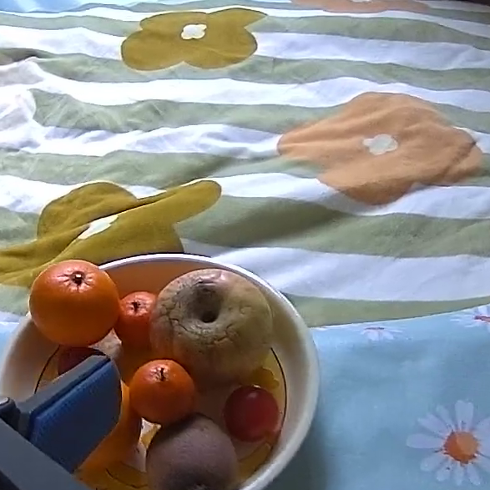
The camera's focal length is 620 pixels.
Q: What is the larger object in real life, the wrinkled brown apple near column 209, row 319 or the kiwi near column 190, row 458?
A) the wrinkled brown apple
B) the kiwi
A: A)
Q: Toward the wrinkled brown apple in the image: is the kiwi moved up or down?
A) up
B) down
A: A)
